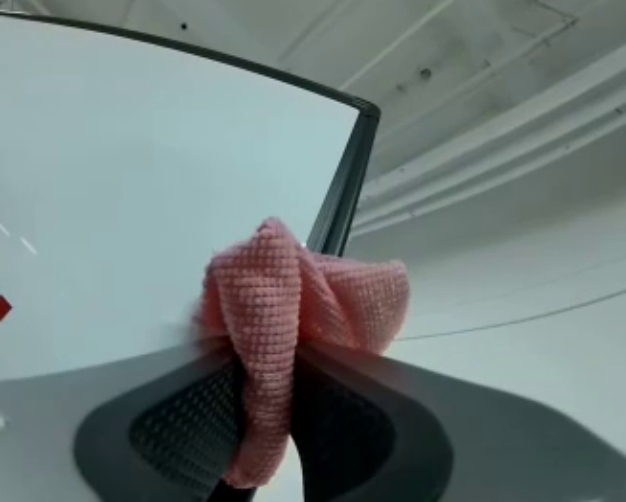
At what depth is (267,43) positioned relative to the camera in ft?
6.568

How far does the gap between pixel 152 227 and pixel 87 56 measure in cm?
25.7

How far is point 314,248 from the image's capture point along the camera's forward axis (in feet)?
0.521

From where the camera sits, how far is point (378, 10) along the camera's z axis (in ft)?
5.399

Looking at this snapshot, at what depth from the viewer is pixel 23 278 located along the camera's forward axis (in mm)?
98

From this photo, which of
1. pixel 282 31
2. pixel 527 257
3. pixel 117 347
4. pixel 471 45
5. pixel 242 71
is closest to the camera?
pixel 117 347

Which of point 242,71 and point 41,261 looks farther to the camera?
point 242,71

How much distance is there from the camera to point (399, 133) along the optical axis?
1790 millimetres

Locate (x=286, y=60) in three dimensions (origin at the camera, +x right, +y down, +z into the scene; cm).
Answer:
(-18.9, -158.6, 209.4)

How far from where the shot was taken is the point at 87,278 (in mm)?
111

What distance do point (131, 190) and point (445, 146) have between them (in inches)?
58.29

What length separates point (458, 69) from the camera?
1838 millimetres

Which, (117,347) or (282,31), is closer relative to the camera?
(117,347)

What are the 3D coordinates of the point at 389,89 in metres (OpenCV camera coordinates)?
(0.655, -1.277, 2.108)

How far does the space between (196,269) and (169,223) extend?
3.1cm

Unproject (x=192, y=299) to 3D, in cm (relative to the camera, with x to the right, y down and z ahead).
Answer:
(-5.3, 2.3, 12.4)

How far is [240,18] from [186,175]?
2.571 metres

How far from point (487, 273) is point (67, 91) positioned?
5.694ft

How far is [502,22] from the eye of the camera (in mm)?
1450

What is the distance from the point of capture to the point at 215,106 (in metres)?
0.208

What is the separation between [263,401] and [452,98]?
1.905 metres

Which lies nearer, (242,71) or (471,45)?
(242,71)

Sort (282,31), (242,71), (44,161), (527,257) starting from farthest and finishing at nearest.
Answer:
(282,31) > (527,257) > (242,71) > (44,161)
